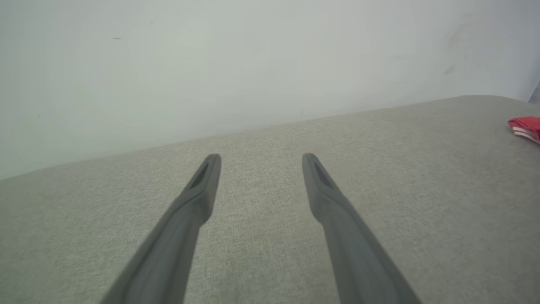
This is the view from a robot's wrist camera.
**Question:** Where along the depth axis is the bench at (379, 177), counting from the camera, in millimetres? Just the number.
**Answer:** 220

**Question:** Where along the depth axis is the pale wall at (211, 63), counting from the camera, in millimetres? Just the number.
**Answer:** 443

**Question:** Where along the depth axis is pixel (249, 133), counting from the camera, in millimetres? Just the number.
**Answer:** 350

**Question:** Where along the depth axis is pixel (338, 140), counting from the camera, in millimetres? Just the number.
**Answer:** 296

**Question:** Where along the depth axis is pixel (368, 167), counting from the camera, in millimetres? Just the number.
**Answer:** 236

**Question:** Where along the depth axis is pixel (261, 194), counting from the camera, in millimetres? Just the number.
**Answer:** 213

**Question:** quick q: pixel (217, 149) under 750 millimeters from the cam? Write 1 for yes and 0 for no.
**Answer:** 1

